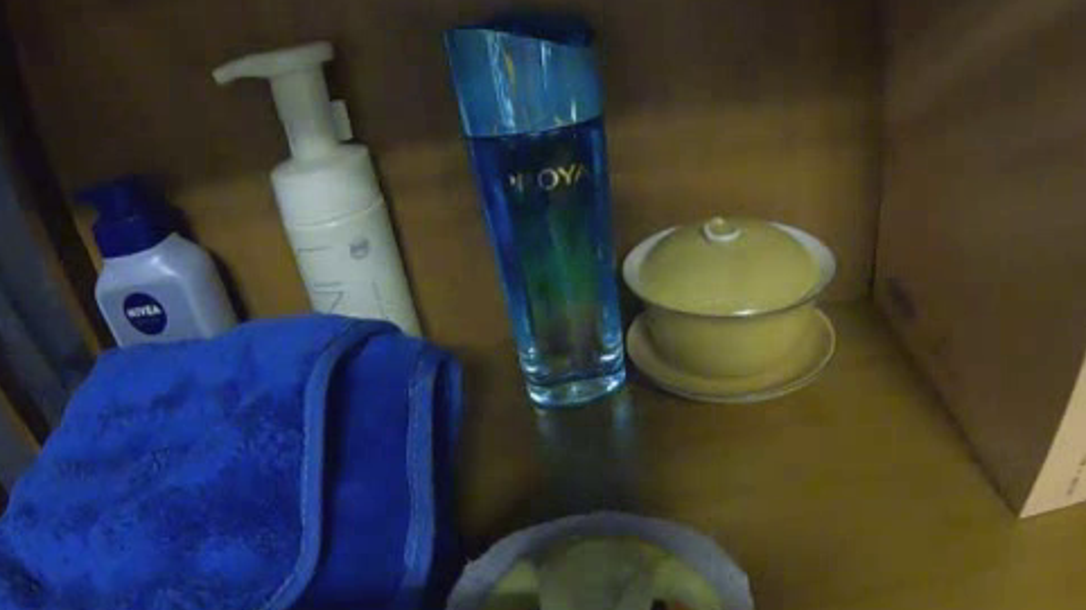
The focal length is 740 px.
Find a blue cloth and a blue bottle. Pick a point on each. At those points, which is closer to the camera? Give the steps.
Blue cloth: at (220, 545), depth ≈ 18.6 cm
Blue bottle: at (522, 59), depth ≈ 24.5 cm
Compare the depths: 18.6 < 24.5
Closer to the camera: blue cloth
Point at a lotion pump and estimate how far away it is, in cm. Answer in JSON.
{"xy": [342, 236], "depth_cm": 30.8}
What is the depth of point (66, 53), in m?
0.284
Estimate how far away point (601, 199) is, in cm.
29.0
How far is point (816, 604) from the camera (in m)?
0.223
